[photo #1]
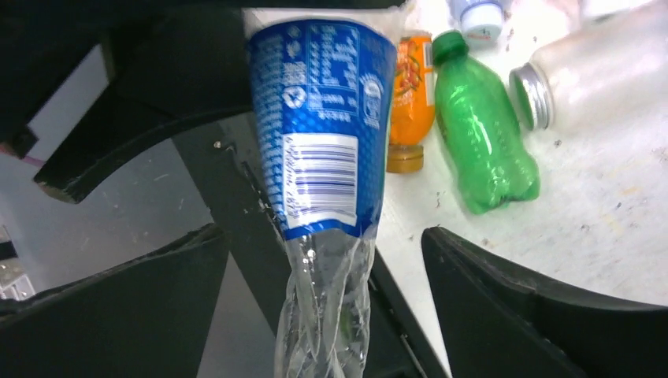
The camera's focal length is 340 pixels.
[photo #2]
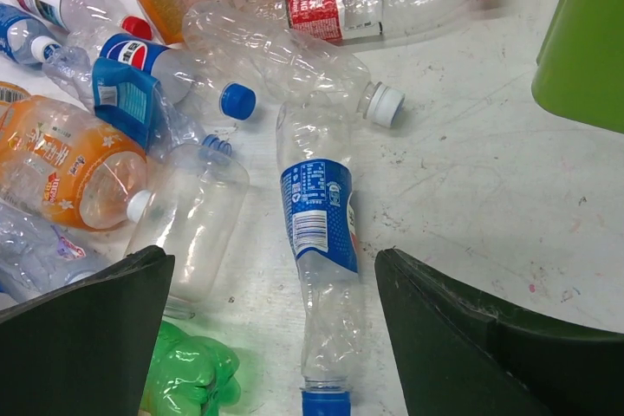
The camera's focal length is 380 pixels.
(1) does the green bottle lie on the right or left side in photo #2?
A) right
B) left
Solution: B) left
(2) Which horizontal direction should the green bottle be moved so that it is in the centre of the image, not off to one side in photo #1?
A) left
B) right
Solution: A) left
